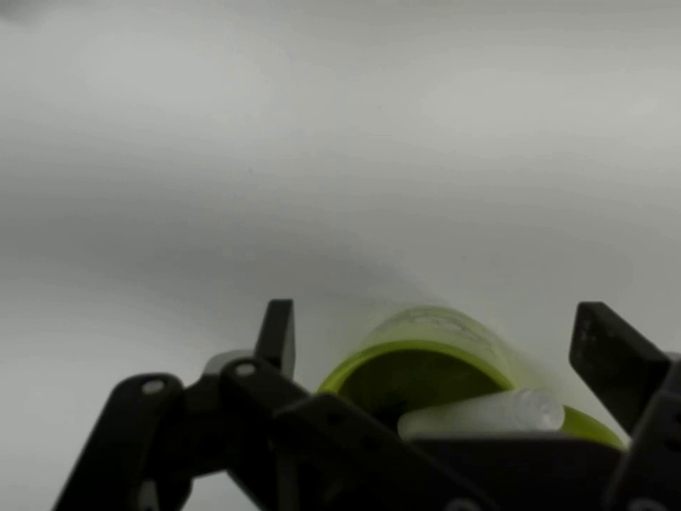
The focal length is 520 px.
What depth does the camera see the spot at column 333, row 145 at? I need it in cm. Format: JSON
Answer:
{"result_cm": 28.5}
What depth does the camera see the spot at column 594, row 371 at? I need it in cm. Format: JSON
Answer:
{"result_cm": 14.7}
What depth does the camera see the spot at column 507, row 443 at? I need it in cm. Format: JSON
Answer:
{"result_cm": 9.5}
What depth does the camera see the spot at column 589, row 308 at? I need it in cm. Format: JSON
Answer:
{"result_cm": 15.1}
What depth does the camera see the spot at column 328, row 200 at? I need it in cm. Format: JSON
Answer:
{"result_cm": 28.7}
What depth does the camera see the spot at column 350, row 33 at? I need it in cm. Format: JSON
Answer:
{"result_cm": 28.1}
